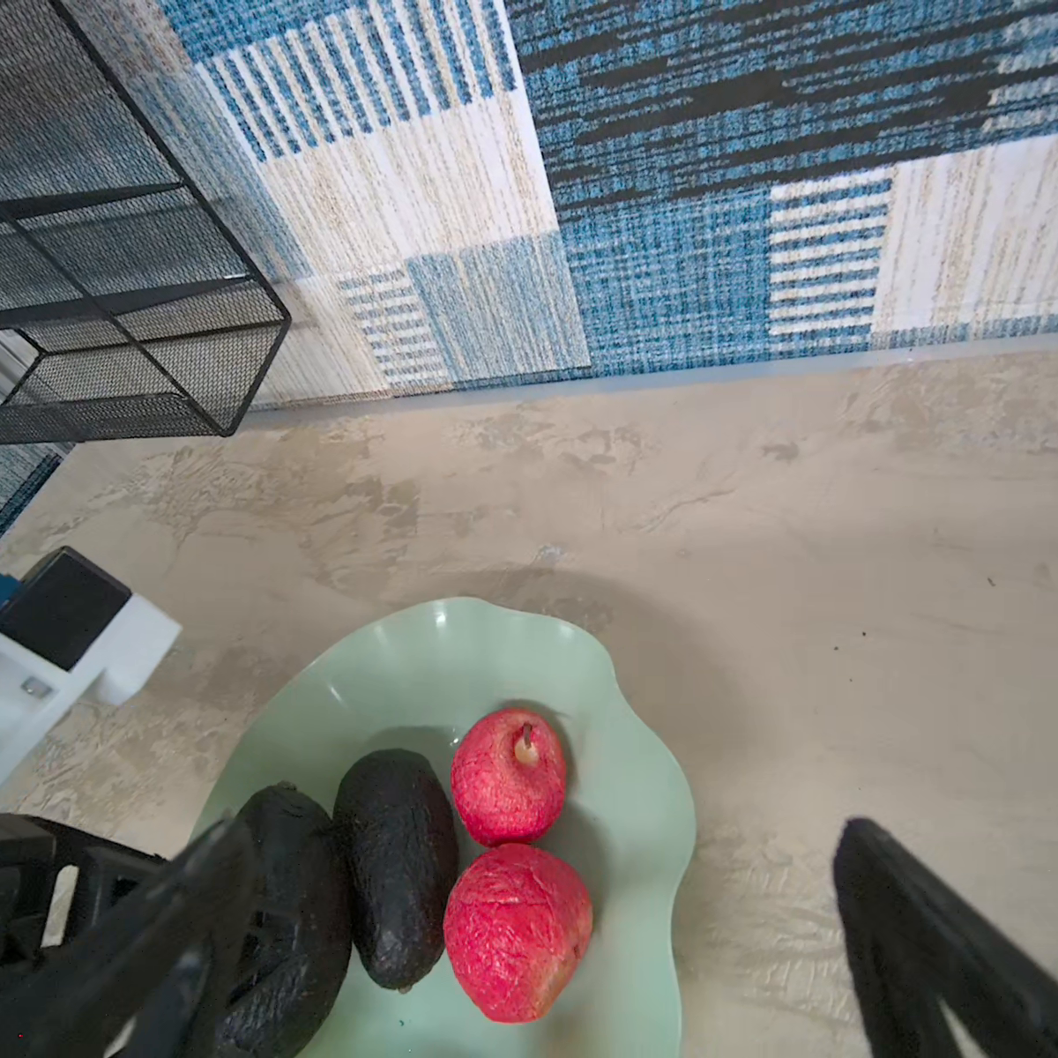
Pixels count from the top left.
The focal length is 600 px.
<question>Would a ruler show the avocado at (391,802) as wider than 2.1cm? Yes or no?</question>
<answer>Yes.</answer>
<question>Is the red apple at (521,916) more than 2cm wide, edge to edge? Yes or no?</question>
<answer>Yes.</answer>
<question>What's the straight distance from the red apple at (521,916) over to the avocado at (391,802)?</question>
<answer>~7.7cm.</answer>
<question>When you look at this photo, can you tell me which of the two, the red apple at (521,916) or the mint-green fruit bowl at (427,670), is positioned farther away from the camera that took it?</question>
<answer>The mint-green fruit bowl.</answer>
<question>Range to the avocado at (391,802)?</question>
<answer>~27.0cm.</answer>
